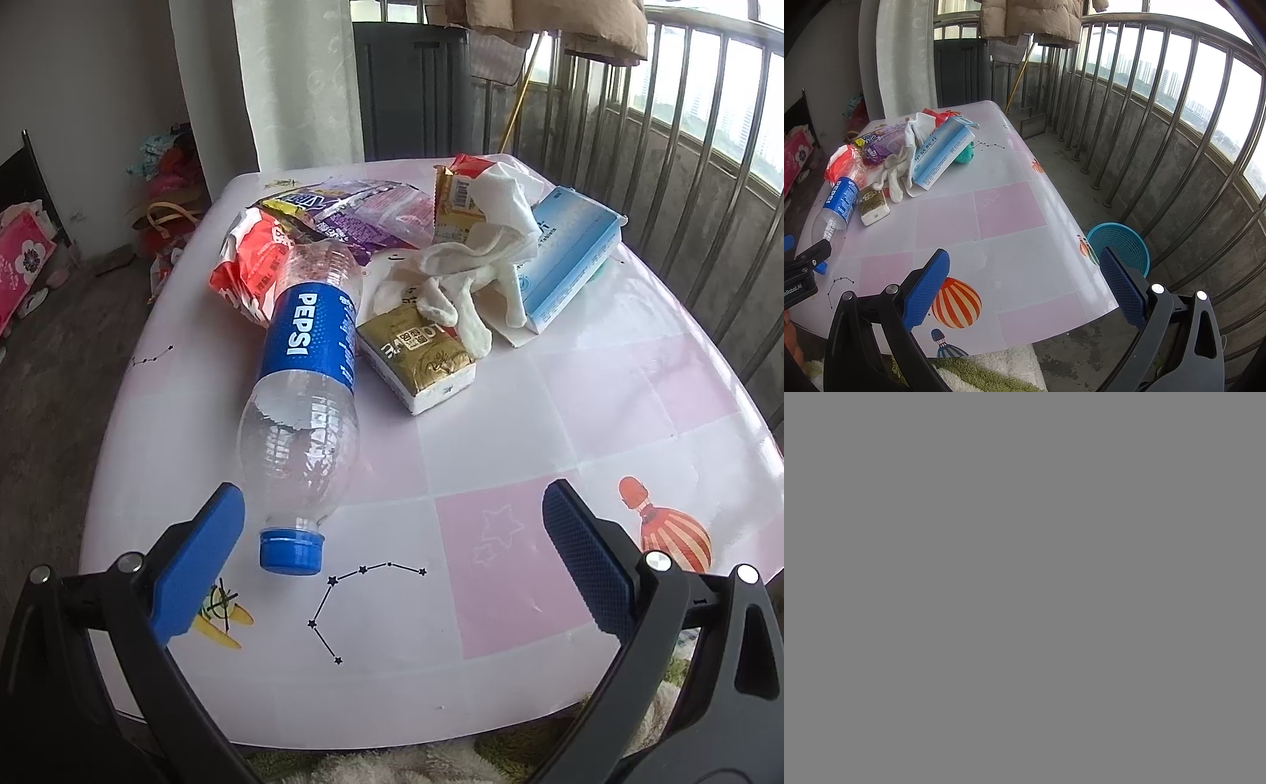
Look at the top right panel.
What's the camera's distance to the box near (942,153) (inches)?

11

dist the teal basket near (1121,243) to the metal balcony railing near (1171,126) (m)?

0.48

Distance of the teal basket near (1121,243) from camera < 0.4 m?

no

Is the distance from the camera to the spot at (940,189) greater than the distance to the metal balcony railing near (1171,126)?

no

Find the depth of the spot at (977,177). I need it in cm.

32

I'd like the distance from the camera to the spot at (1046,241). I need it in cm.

24

